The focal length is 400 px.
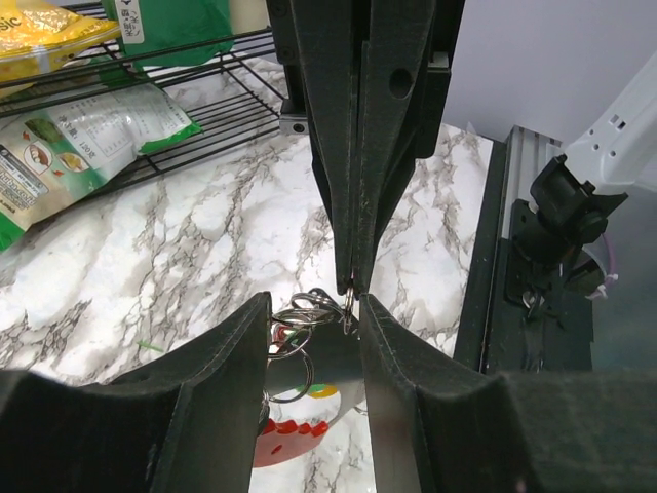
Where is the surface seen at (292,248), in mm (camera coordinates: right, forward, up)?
(-48, 498, 4)

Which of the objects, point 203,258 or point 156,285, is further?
point 203,258

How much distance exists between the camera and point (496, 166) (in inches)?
26.67

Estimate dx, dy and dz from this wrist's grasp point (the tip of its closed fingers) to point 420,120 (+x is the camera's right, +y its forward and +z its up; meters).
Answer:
(0.045, 0.026, 0.076)

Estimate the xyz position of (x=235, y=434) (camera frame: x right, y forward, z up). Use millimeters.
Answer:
(-22, 93, -43)

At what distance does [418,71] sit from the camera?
0.139 m

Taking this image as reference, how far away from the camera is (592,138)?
0.423 meters

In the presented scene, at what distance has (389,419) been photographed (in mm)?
74

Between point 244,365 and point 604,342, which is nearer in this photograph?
point 244,365

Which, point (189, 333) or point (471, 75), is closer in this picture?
point (189, 333)

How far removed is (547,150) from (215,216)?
0.596 m

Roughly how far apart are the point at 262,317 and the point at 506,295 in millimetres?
449

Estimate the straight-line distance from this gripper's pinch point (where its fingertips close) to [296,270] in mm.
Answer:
331

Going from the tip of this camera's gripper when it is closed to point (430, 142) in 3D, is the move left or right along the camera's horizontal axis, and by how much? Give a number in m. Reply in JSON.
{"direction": "right", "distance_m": 0.054}

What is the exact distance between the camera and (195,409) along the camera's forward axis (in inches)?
2.61

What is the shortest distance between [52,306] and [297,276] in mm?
253

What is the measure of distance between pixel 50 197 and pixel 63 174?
2.8 centimetres

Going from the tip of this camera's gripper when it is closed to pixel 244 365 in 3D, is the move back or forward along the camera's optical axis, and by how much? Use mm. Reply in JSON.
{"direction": "back", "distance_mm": 47}

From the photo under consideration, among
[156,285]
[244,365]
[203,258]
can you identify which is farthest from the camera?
[203,258]

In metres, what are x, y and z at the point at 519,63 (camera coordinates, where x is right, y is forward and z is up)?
(0.315, 0.665, 0.314)

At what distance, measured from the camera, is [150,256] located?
45.8 cm

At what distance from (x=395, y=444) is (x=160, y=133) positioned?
1.616 ft

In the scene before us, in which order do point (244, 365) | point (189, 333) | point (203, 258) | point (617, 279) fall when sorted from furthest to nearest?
point (617, 279) → point (203, 258) → point (189, 333) → point (244, 365)

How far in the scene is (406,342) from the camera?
0.096 metres

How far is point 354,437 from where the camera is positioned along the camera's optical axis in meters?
0.375

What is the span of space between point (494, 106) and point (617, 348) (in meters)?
0.459

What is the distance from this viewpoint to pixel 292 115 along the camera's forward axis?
0.659ft
